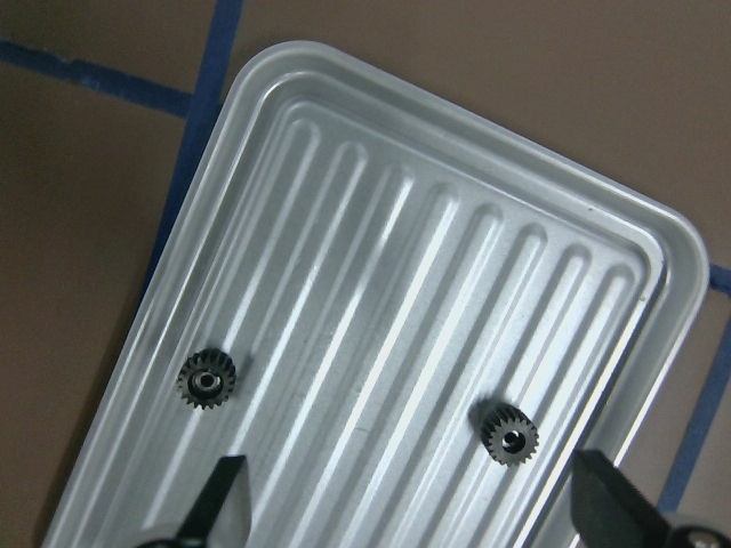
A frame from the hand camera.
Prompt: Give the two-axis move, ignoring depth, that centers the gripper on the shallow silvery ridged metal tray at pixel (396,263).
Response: Left by 0.0 centimeters / up by 5.7 centimeters

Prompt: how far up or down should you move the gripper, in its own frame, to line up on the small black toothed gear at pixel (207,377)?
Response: Up by 1.2 centimeters

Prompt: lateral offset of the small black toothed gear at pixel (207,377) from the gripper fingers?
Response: Left by 7.7 centimeters

